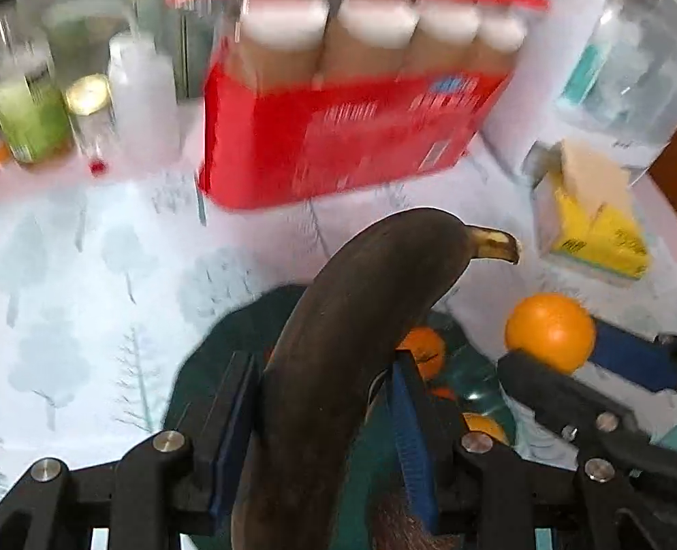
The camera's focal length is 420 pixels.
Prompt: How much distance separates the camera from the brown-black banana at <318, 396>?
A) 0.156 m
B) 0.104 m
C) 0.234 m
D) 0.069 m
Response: B

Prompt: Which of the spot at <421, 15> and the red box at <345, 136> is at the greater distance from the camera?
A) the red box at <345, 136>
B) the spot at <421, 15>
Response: A

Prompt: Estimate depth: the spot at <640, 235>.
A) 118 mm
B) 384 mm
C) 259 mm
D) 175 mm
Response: B

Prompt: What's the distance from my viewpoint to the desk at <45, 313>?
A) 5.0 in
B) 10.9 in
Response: B

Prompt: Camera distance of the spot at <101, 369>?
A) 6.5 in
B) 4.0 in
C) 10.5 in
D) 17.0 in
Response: C

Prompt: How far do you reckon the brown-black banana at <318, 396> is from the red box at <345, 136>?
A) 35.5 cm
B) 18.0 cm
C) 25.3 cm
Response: C

